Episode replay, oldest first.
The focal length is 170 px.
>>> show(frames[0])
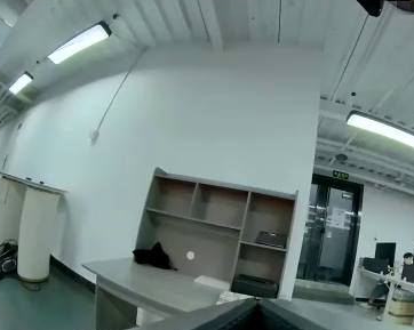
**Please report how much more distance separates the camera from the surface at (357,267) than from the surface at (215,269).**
Close to 120 centimeters.

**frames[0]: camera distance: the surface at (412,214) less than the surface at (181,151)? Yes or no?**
no

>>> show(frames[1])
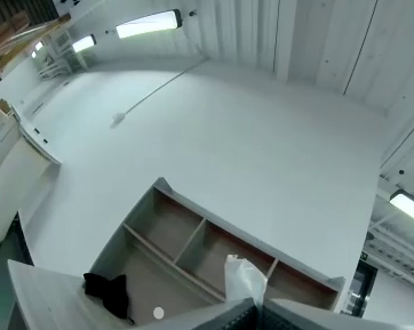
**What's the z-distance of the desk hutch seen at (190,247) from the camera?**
62 centimeters.

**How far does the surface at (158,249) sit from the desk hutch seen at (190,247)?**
It comes to 21 centimeters.

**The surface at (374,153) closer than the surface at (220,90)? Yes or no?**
yes

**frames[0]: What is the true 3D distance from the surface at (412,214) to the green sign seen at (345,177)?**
Roughly 232 centimeters.

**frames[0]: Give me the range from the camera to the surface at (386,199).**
About 250 centimeters from the camera.

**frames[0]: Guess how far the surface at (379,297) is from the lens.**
Close to 140 centimeters.

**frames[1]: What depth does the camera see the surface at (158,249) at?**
The surface at (158,249) sits about 74 centimeters away.

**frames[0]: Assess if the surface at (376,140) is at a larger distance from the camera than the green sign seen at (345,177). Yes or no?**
no

